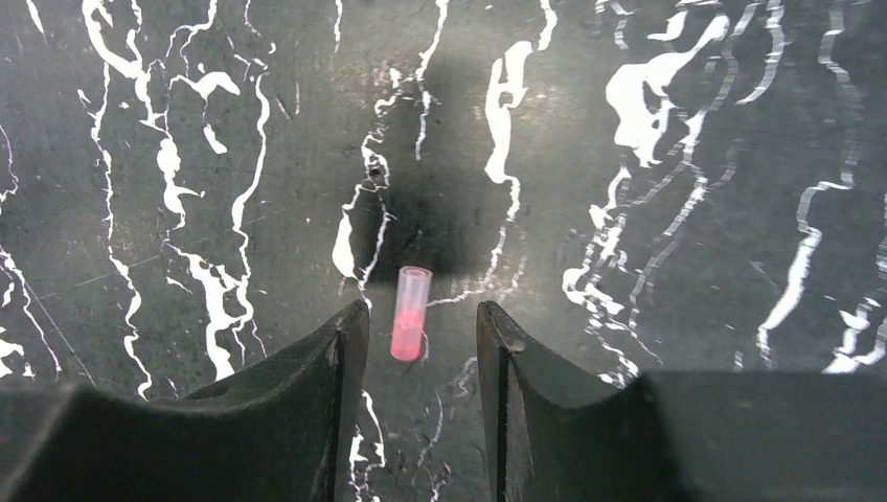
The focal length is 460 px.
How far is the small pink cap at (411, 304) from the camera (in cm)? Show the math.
Real span: about 4.1 cm
Edges: (404, 361), (416, 267)
Span in pixels = sqrt((416 - 404)^2 + (361 - 267)^2) = 95 px
Distance = focal length * real span / span in pixels = 460 * 4.1 / 95 = 19.9 cm
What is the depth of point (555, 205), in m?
0.186
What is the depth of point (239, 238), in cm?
18.4
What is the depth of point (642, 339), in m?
0.207
